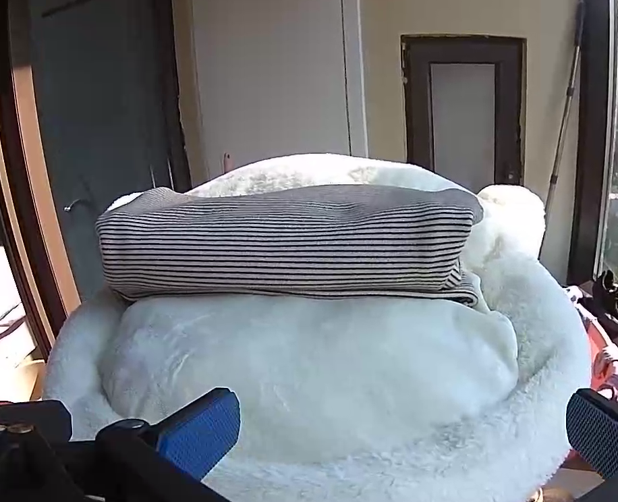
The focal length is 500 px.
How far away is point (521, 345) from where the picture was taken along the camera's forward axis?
332mm

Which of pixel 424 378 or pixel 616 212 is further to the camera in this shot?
pixel 616 212

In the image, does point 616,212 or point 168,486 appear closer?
point 168,486

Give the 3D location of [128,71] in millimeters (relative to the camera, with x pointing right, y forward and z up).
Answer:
(-700, 1737, 668)

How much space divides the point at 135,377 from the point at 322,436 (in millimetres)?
127

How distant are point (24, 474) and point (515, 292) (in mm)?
378

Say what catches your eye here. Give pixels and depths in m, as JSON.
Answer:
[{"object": "folded grey striped garment", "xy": [289, 246], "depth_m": 0.351}, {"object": "white door", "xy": [268, 50], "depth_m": 1.704}, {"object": "round white fluffy cushion", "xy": [328, 374], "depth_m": 0.283}]

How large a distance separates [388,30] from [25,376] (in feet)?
5.802

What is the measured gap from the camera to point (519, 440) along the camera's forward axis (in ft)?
0.844

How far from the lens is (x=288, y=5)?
162.6 centimetres

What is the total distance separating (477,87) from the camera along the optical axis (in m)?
1.649

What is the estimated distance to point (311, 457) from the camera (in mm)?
248

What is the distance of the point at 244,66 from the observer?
1741 mm

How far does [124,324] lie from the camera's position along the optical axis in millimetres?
364

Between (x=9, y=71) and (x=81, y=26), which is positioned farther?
(x=81, y=26)

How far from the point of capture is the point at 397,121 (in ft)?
5.754

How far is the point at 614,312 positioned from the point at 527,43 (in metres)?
0.975

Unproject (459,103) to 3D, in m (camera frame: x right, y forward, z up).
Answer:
(0.519, 1.688, 0.531)
